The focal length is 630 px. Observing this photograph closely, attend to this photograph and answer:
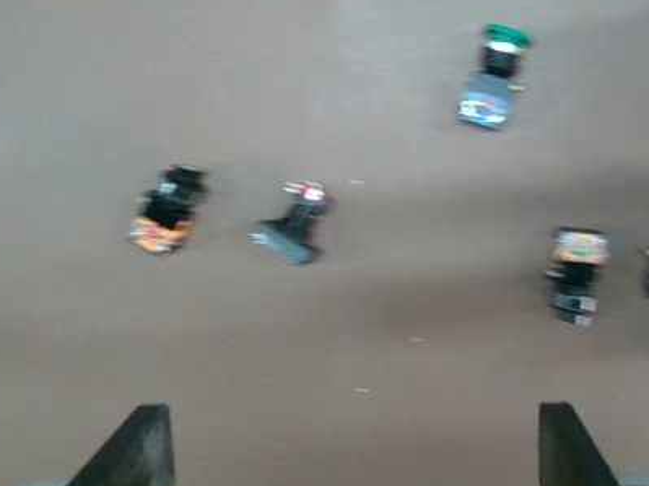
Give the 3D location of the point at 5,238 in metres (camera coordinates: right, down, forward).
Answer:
(-0.287, -0.006, 0.603)

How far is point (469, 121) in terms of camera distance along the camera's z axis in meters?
0.500

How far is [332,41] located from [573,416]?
0.431 meters

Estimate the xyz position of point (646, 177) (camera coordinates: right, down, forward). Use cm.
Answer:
(26.0, -5.2, 48.0)

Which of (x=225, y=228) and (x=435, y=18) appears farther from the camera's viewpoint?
(x=225, y=228)

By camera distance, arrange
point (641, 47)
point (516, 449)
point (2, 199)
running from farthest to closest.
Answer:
1. point (2, 199)
2. point (516, 449)
3. point (641, 47)

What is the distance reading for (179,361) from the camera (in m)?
0.592

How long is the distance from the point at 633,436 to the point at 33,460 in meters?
0.551

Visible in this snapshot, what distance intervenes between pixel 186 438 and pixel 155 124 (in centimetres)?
28.6

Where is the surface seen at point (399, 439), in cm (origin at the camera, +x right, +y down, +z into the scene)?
(6.7, 17.3, 56.6)

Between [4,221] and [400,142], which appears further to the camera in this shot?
[4,221]

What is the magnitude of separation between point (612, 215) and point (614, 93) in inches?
3.89

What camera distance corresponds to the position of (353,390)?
56.5cm

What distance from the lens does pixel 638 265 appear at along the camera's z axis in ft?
1.624

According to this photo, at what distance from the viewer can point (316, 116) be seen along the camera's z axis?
0.525 m

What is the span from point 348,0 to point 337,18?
0.056 feet

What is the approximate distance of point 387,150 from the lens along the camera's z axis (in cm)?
51.8

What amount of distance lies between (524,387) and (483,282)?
9.9cm

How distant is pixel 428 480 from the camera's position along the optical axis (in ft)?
1.863

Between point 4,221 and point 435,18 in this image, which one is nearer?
point 435,18

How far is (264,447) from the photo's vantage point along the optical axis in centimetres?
59.3

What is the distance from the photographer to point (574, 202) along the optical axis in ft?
1.626

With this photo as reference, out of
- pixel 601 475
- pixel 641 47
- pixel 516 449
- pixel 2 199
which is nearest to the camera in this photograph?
pixel 601 475
